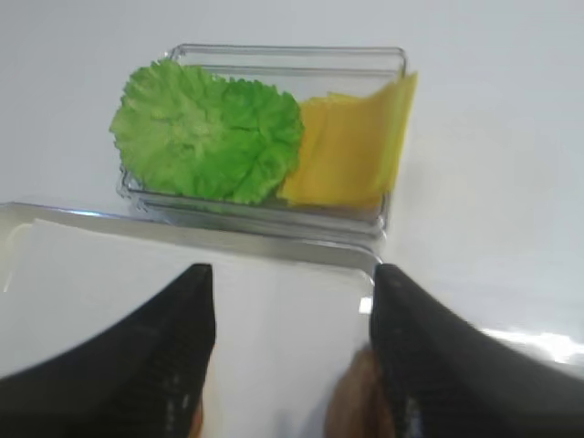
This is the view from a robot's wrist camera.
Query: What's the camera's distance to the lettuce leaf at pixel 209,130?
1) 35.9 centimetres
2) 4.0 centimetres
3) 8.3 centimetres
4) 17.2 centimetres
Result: 1) 35.9 centimetres
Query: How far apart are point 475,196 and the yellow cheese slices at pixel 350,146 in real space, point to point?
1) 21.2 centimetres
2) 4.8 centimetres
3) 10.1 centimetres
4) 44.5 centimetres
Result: 3) 10.1 centimetres
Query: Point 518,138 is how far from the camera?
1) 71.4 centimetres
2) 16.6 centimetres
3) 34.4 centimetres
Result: 3) 34.4 centimetres
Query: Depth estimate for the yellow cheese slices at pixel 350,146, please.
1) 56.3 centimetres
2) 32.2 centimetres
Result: 2) 32.2 centimetres
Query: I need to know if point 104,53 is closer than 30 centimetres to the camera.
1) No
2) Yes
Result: 1) No
